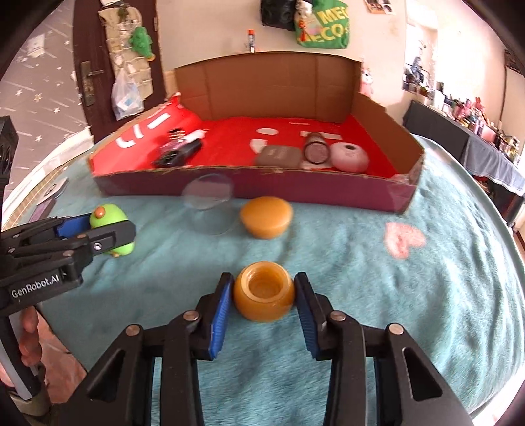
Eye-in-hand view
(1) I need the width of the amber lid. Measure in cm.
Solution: 3.9cm
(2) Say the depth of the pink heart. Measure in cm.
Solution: 14.6cm
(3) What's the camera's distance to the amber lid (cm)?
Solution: 14.6cm
